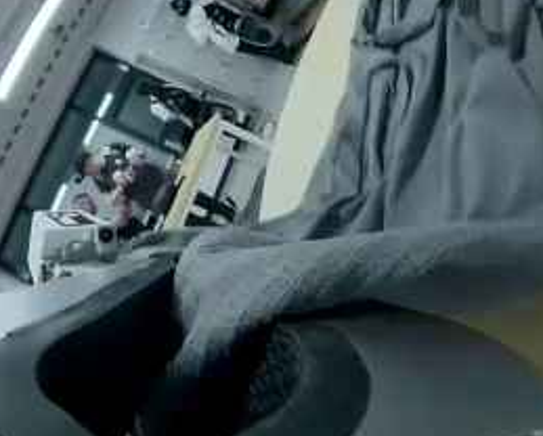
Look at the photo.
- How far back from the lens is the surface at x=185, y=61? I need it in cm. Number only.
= 345.6
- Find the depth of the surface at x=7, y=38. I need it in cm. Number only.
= 197.0
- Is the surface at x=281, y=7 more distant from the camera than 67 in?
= yes
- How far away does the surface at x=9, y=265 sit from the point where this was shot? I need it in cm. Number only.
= 379.7
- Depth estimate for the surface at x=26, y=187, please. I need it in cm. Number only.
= 370.7
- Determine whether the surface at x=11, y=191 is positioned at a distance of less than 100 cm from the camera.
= no
